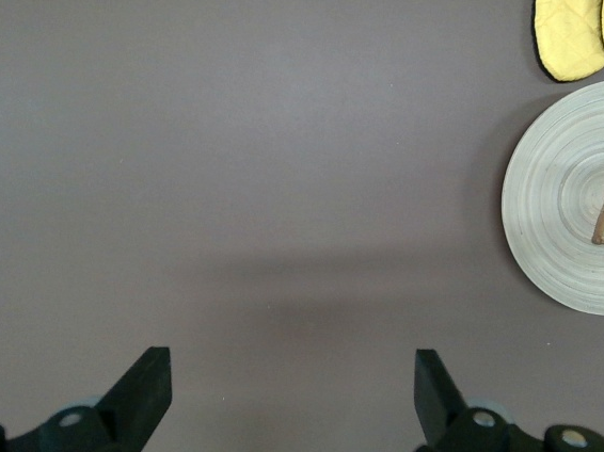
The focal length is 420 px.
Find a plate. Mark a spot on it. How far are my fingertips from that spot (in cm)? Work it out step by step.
Where the fingertips would meet: at (295, 357), depth ≈ 16.4 cm
Plate: at (560, 166), depth ≈ 52.4 cm
Forward = object depth − fingertip depth = 52.4 − 16.4 = 36.0 cm
Right of the fingertips ≈ 31.6 cm
Down from the fingertips ≈ -10.6 cm
Straight-line distance = √(forward² + right² + down²) = √(36.0² + 31.6² + (-10.6)²) = 49.1 cm
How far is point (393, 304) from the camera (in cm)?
56.3
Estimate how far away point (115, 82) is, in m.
0.544
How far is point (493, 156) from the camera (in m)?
0.541
